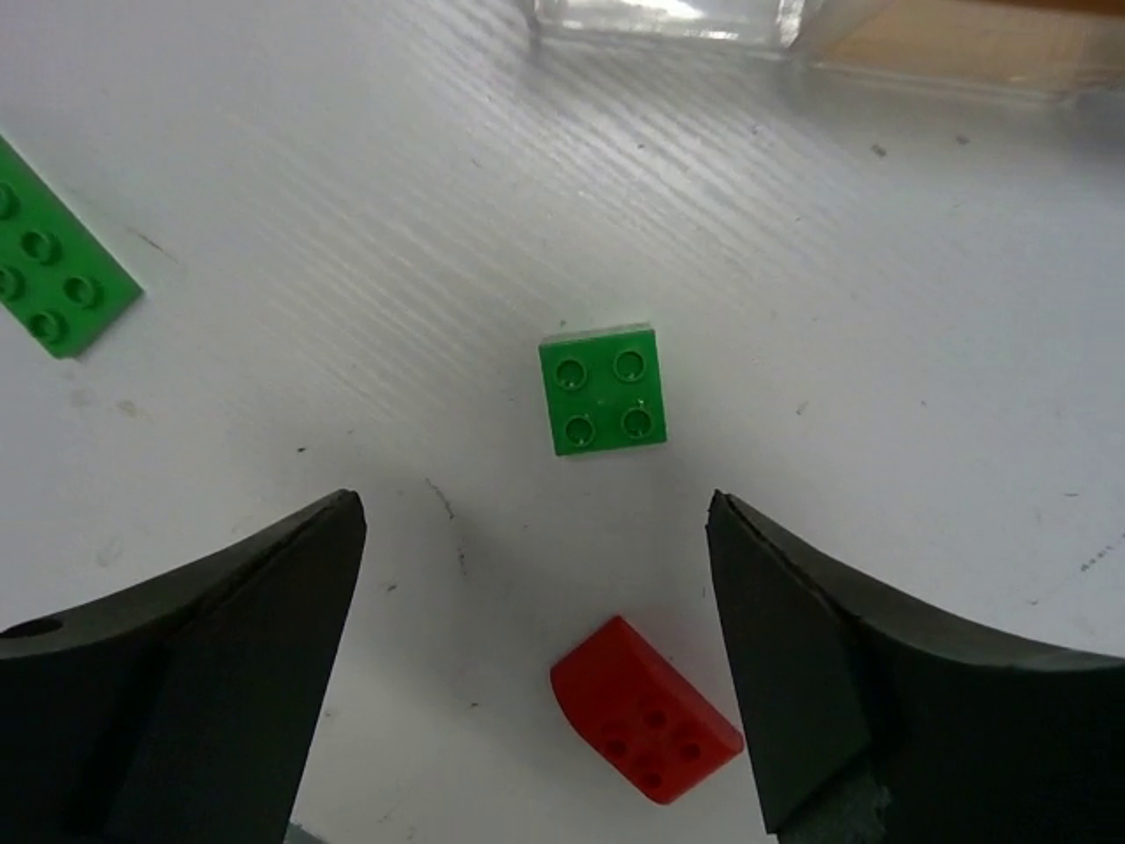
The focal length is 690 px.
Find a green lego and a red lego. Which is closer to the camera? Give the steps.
Green lego: pixel (600, 373), depth ≈ 18.7 cm
Red lego: pixel (626, 702), depth ≈ 21.4 cm
Compare the depths: 18.7 < 21.4
Closer: green lego
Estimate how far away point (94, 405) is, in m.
0.22
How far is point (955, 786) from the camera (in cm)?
6.0
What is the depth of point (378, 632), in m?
0.23
